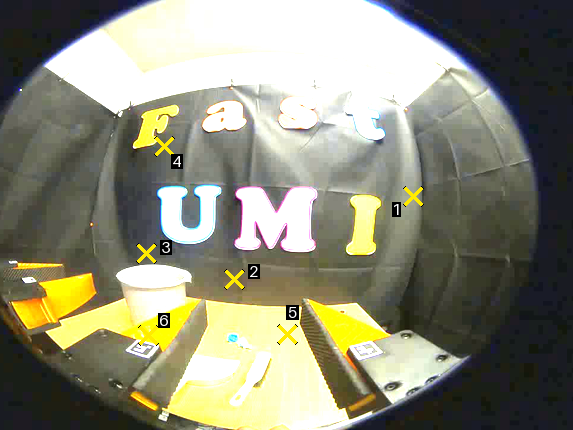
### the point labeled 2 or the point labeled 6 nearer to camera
the point labeled 6

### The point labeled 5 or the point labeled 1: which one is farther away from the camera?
the point labeled 1

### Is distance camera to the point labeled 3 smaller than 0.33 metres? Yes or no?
no

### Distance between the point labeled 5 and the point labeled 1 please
0.965 metres

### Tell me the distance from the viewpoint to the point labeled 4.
0.791 metres

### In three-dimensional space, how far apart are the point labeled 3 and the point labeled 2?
0.482 metres

